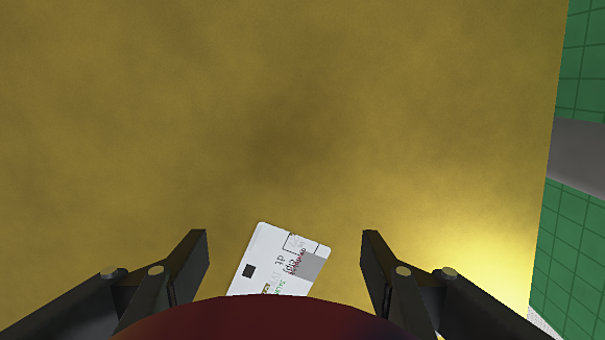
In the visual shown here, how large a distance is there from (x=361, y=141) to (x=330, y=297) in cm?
11.9

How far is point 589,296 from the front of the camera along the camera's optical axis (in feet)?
1.769

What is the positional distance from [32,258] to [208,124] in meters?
0.163

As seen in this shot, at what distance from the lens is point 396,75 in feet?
0.511

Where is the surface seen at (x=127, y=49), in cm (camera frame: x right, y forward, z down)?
(-9.6, 15.0, -6.6)

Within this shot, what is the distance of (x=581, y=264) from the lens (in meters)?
0.546

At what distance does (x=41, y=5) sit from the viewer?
143 mm

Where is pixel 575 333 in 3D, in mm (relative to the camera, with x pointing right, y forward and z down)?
(569, 584, 341)

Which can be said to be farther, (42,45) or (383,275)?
(42,45)

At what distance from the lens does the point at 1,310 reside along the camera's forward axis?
20.7 cm

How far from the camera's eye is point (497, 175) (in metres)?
0.176

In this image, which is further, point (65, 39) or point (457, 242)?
point (457, 242)

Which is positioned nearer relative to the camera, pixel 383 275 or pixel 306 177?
pixel 383 275

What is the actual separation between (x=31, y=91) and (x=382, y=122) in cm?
20.3

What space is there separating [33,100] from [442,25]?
0.766ft

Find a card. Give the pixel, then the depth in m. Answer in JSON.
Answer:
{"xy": [279, 263], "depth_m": 0.194}

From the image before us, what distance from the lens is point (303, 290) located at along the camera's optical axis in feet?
0.662

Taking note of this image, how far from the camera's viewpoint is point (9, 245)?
189mm
